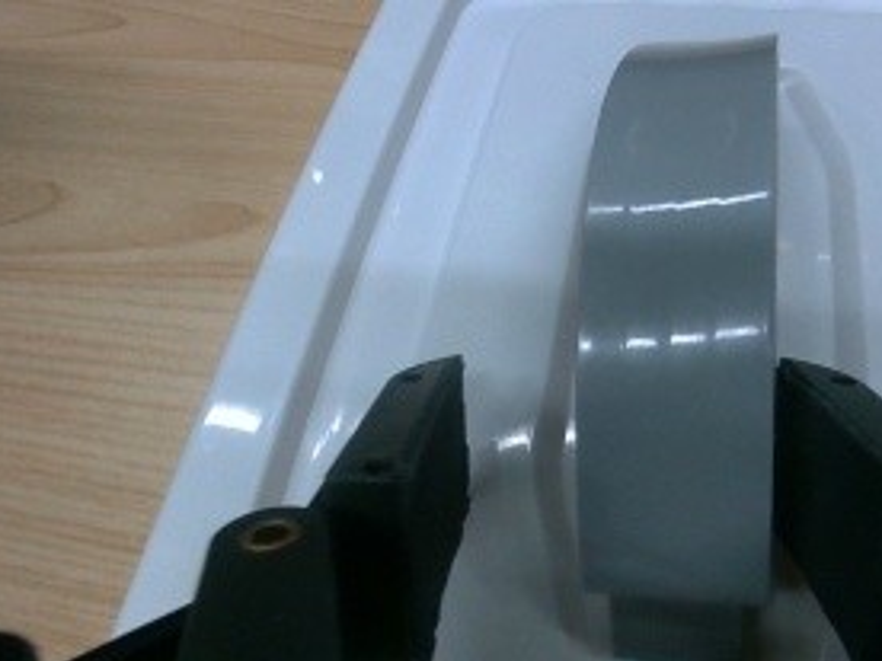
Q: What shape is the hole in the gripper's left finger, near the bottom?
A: Round
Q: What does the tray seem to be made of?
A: Glossy plastic
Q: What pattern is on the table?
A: Wood grain
Q: Exceeds 48 mm in width: the grey tape roll near 679,397?
A: no
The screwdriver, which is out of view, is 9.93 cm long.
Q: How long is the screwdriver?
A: The screwdriver is 9.93 cm long.
Q: Could you tell me how long the grey tape roll near 679,397 is in the real world in mm?
A: around 89 mm
